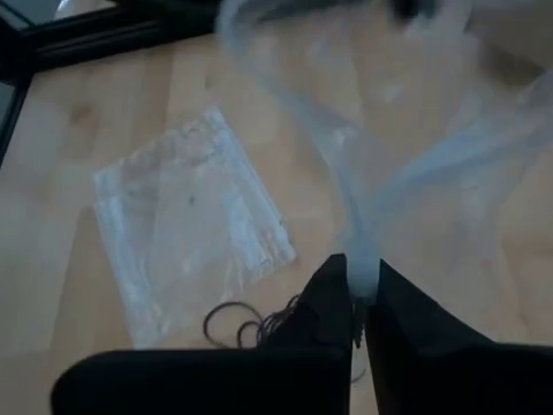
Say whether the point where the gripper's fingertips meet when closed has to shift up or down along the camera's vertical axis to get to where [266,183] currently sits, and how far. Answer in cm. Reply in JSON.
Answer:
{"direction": "up", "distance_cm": 4.1}

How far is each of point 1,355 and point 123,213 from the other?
15.5 cm

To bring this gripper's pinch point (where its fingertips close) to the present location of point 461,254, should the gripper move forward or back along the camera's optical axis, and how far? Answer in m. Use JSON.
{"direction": "forward", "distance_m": 0.173}

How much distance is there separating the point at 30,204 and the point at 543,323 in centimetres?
49.1

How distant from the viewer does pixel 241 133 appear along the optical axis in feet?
1.291

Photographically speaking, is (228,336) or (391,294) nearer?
(391,294)

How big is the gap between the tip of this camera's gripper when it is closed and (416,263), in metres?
0.201

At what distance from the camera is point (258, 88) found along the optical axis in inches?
16.43

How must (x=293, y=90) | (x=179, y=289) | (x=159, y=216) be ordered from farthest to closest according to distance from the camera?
(x=293, y=90)
(x=159, y=216)
(x=179, y=289)

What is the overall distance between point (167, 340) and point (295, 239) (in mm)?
133

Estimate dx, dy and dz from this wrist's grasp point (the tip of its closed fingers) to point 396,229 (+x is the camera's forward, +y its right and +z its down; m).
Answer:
(0.196, 0.078, 0.000)

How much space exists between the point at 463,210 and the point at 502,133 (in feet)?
0.283

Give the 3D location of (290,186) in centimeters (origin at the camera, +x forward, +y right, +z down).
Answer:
(35.0, 1.4, -2.0)

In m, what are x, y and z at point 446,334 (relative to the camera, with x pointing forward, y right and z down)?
(0.058, 0.028, 0.021)

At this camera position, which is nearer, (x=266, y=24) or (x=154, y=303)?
(x=154, y=303)

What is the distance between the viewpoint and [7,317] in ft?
1.198

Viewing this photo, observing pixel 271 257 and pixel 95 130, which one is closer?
pixel 271 257

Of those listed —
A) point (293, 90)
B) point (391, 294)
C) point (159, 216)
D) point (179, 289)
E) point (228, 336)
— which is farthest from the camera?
point (293, 90)

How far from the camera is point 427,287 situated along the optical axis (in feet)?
0.904

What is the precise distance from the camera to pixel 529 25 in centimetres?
29.3

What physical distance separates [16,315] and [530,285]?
0.439m

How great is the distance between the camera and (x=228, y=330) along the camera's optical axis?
0.305m

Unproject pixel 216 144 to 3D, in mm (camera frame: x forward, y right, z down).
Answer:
(394, -61, -65)

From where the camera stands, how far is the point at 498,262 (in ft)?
0.890

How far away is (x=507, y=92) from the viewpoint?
331 mm

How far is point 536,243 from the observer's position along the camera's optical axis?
0.884ft

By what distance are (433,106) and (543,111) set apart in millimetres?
96
